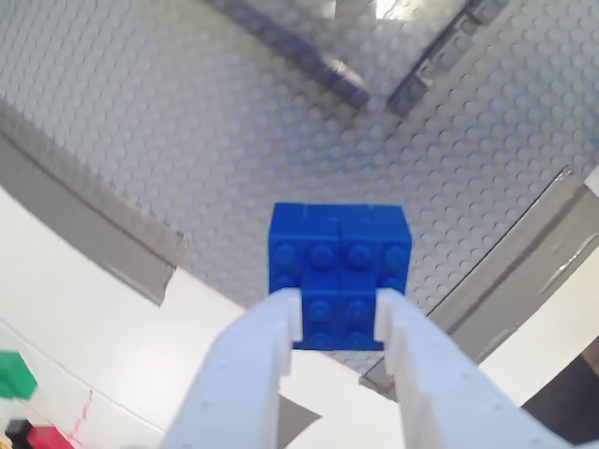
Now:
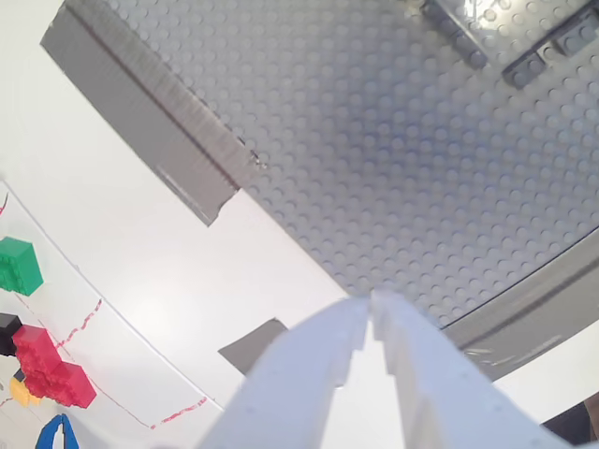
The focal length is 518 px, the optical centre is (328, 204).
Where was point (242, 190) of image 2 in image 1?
[179, 268]
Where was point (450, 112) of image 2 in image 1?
[345, 154]
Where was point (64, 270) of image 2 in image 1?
[51, 369]
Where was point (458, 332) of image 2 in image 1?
hidden
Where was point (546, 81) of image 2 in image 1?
[431, 99]
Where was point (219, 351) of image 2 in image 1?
hidden
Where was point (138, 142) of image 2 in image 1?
[80, 244]
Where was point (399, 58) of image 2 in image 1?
[283, 116]
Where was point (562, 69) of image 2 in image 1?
[444, 84]
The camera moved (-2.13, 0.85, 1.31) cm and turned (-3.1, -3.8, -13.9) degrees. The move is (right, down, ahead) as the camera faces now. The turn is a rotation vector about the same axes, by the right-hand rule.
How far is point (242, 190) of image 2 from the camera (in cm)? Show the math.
Same point in image 1: (179, 268)
Lens distortion: too large to triangulate
Depth ≈ 23.5 cm
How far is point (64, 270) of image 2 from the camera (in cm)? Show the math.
Same point in image 1: (51, 369)
Lens distortion: too large to triangulate
Depth ≈ 29.4 cm
